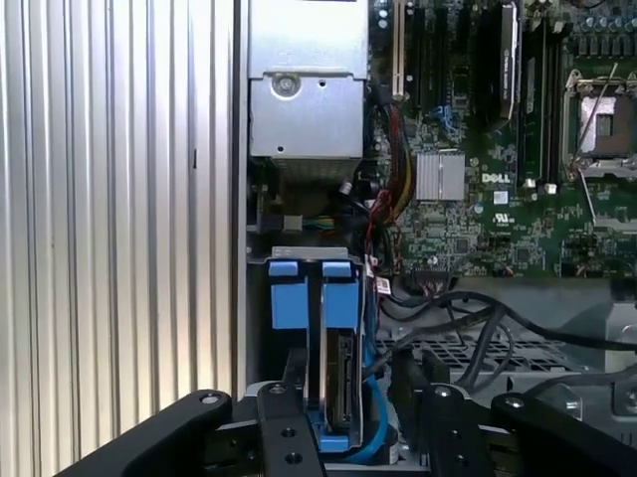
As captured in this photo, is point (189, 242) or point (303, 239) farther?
point (189, 242)

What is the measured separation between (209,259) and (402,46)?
10.38 inches

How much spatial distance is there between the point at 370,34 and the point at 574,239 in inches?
10.58

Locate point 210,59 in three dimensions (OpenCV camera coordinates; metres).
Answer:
(-0.103, -0.178, 0.376)

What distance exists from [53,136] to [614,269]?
54.6 cm

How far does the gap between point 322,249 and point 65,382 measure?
1.027 feet

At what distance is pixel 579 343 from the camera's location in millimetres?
308

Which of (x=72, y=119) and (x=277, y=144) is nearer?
(x=277, y=144)

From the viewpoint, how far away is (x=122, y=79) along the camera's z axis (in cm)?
37.1

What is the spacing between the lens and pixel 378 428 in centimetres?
24.0

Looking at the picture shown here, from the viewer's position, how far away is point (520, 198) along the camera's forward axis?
0.36 metres

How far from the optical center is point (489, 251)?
367 millimetres

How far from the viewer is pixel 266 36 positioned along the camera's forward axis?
0.696 feet

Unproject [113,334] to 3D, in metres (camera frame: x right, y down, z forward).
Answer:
(-0.197, 0.088, 0.378)

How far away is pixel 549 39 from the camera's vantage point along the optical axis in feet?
1.14

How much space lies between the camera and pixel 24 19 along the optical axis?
1.206 ft

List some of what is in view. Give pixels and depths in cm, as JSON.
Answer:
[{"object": "disk", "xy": [338, 383], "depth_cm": 23.7}]

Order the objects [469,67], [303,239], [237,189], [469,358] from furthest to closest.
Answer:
1. [469,67]
2. [469,358]
3. [303,239]
4. [237,189]
